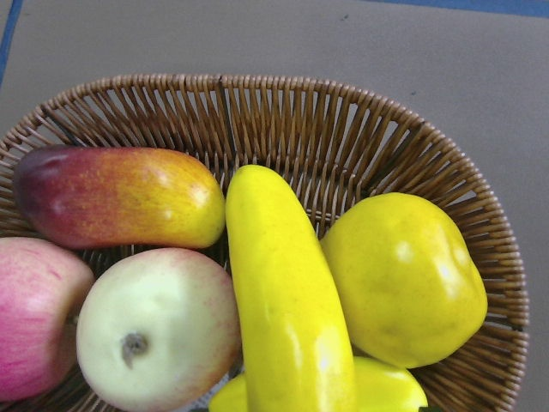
**In terms of distance from the camera, by what margin does the spot at pixel (467,344) exceed the spot at pixel (271,337)?**
The gap is 0.055 metres.

**How far is it from the spot at pixel (371,352) over to the spot at pixel (489,238)?**
Around 0.079 metres.

**Quick one: depth of the spot at pixel (489,238)?**
Maybe 0.189 metres.

**What's the camera's distance to the spot at pixel (310,269)?**
About 0.158 metres from the camera.

